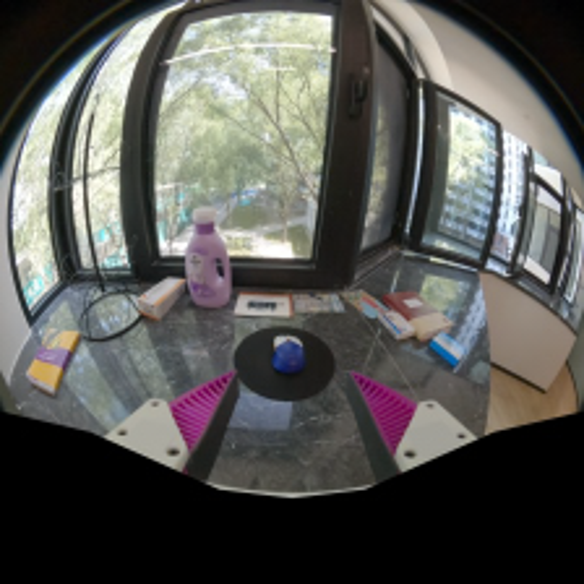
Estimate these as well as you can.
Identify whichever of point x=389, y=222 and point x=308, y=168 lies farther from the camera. point x=389, y=222
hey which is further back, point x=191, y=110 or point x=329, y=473 point x=191, y=110
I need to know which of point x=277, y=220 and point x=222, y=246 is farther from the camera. point x=277, y=220
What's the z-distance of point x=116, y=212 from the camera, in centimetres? 55.9 cm
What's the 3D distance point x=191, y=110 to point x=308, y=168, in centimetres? 40.7 cm
